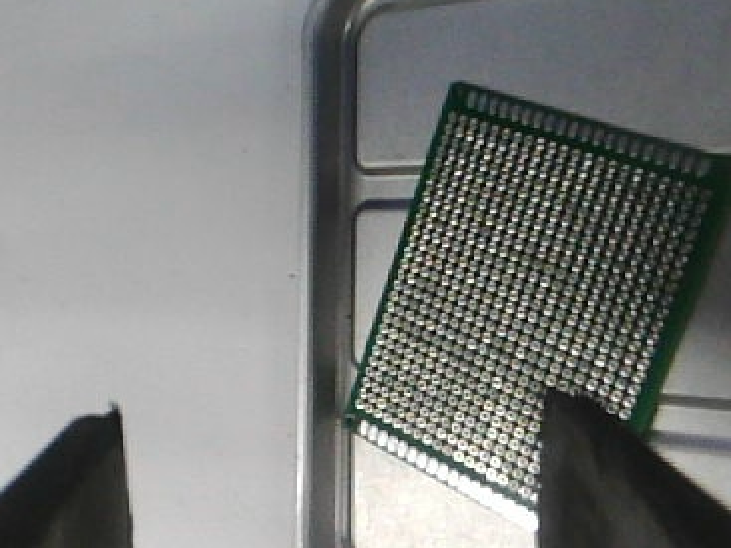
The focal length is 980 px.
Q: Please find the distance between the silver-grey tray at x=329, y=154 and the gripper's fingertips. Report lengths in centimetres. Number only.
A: 11.6
